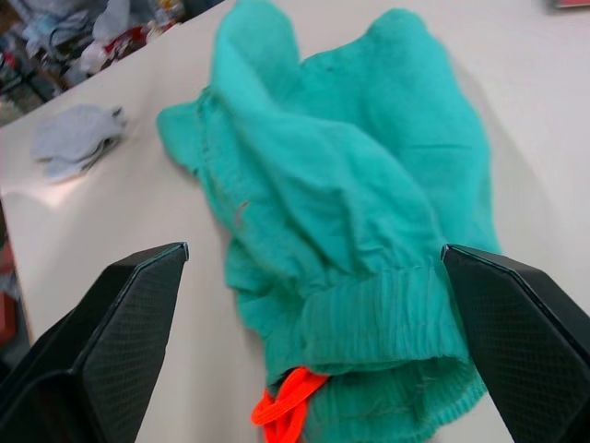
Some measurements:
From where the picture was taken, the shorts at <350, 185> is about 124 mm away.
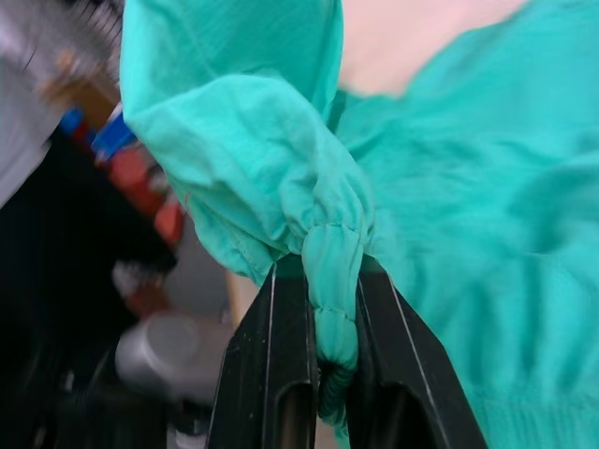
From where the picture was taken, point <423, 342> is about 62 mm away.
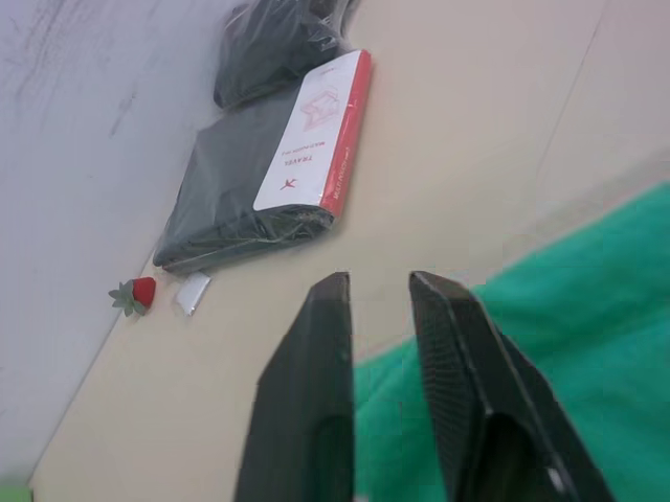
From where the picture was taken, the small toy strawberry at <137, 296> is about 415 mm away.
